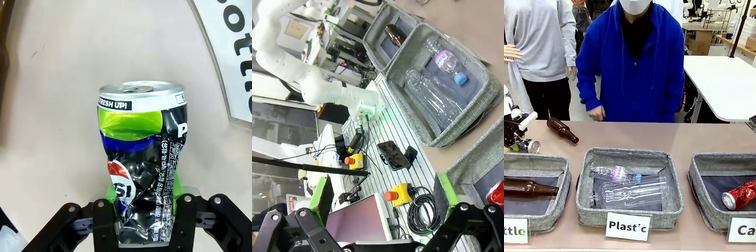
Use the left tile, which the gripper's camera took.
Which of the spot at (85, 18) and the silver-grey can at (144, 153) is the camera farther from? Use a full sentence.
In this photo, of the spot at (85, 18) and the silver-grey can at (144, 153), the more distant one is the spot at (85, 18).

Would you say the spot at (54, 90) sits under 8 cm away from the camera? Reply YES or NO.
NO

Which object lies further away from the lens, the spot at (75, 106) or the spot at (80, 24)? Use a full sentence.
Comparing the spot at (80, 24) and the spot at (75, 106), the more distant object is the spot at (75, 106).

Now determine: the spot at (97, 59) or the spot at (134, 145), which is farther from the camera? Use a full sentence.
Depth comparison of the spot at (97, 59) and the spot at (134, 145): the farther is the spot at (97, 59).

In three-dimensional space, how far apart are the spot at (75, 106) and the silver-grey can at (144, 153)? Use a full sentence.
The straight-line distance between the spot at (75, 106) and the silver-grey can at (144, 153) is 8.2 cm.

Is the gap between the camera and the spot at (160, 222) smaller than 20 cm? Reply YES or NO.
YES

Can you estimate how far the spot at (134, 145) is from the spot at (54, 90)? Use a full sentence.
The actual distance between the spot at (54, 90) and the spot at (134, 145) is close to 9.4 cm.

